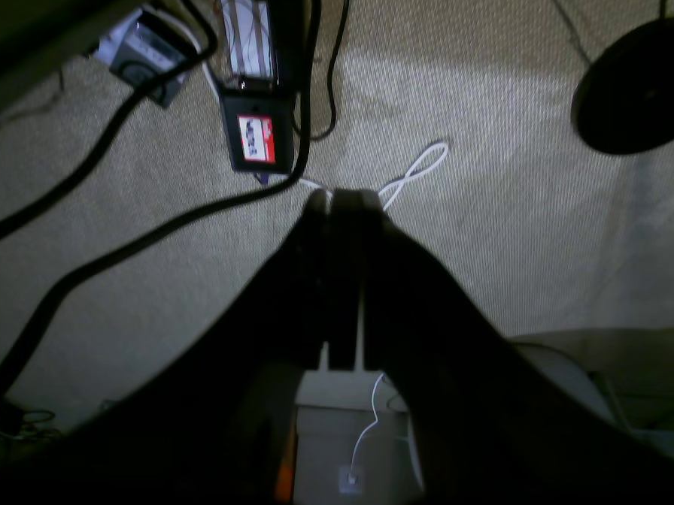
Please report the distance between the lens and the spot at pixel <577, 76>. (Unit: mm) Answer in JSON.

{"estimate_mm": 658}

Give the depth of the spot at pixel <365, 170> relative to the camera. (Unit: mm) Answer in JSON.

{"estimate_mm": 791}

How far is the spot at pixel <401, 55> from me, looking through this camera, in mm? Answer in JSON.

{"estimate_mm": 641}

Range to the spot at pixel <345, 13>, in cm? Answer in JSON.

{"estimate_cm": 60.5}

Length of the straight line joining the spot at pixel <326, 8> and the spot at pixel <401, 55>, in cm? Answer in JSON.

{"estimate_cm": 13.1}

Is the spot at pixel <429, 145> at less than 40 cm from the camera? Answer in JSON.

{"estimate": false}

